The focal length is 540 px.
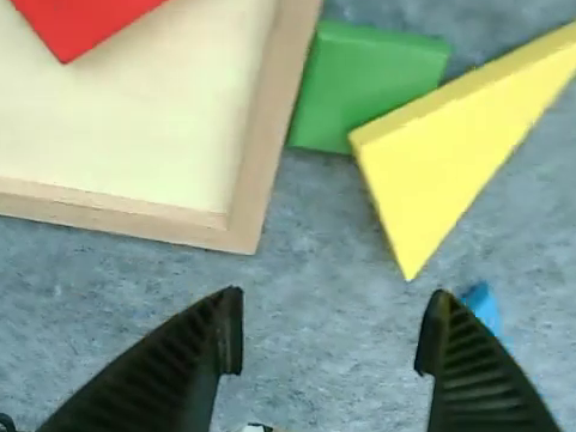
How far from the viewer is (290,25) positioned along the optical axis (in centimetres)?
13.2

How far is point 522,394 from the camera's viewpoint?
0.294 ft

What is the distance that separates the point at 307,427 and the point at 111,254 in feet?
0.413

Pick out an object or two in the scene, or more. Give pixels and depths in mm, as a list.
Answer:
- yellow triangle (456, 144): 148 mm
- green square (365, 81): 141 mm

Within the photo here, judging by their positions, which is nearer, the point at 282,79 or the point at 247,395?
the point at 282,79

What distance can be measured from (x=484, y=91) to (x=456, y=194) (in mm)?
35

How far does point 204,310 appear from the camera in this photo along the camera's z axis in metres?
0.112

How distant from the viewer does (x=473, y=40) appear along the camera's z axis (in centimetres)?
14.3

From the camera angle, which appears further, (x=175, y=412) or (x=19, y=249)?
(x=19, y=249)

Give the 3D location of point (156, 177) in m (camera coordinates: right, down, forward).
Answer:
(-0.041, -0.012, 0.168)

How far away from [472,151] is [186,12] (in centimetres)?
8.6

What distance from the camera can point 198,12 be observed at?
13.6 centimetres

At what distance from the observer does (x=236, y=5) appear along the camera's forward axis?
0.135 m

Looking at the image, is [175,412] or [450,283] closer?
[175,412]

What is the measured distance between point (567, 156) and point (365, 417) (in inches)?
5.72

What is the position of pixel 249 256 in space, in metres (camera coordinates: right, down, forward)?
(-0.014, 0.014, 0.191)

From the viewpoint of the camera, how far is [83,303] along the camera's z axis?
0.676ft

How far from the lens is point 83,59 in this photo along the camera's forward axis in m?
0.144
